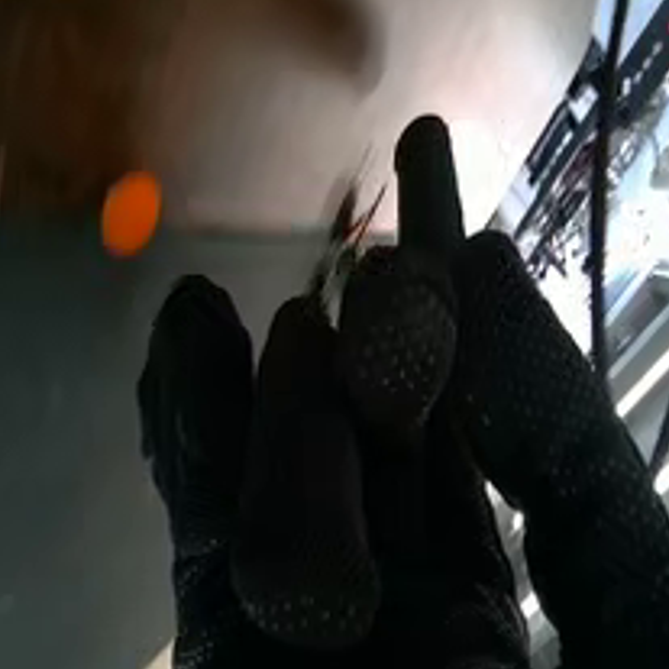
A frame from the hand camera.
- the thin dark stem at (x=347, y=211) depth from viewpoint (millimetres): 162
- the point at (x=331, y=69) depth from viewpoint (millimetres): 111
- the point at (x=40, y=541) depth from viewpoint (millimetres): 129
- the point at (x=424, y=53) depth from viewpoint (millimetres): 142
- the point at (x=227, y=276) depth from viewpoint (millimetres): 128
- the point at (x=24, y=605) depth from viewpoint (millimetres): 142
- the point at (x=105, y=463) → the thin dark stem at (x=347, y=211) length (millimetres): 108
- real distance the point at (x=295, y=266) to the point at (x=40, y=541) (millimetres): 106
